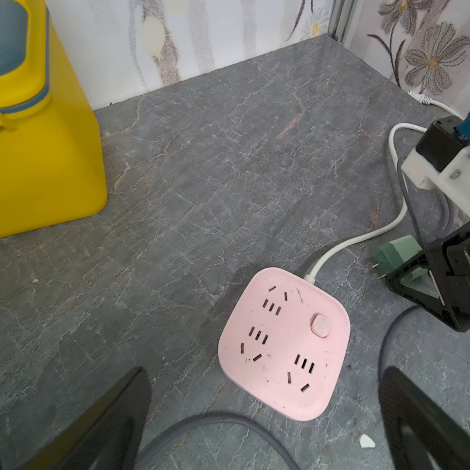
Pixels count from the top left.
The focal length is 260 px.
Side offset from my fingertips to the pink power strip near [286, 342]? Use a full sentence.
Relative to the jaws, the side-to-side position of the pink power strip near [286, 342] is 2.0 centimeters right.

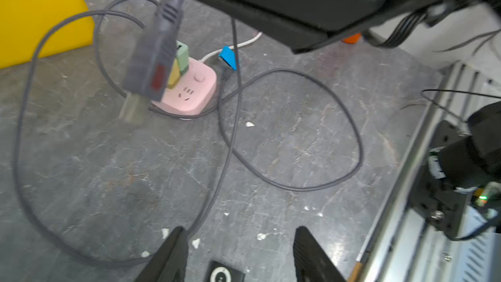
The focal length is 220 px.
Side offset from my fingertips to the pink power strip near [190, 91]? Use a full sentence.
Relative to the jaws, the side-to-side position of the pink power strip near [190, 91] is 7.5 centimeters left.

